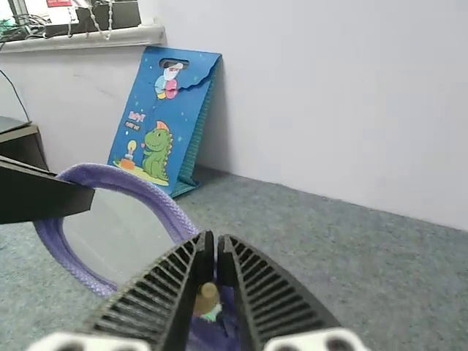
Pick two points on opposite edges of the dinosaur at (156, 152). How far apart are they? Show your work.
Actual size ≈ 10.4 cm
Endpoints: (154, 177), (160, 121)
Size in the image = √((160 - 154)² + (177 - 121)²) = 56 px
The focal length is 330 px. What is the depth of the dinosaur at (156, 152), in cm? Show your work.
Depth = focal length · actual size / size in the image = 330 · 10.4 / 56 = 61.3 cm
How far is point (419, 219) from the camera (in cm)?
46.4
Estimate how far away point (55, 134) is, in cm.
103.5
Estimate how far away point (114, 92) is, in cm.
78.1
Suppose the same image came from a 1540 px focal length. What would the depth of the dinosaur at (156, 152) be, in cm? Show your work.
Depth = focal length · actual size / size in the image = 1540 · 10.4 / 56 = 286.0 cm
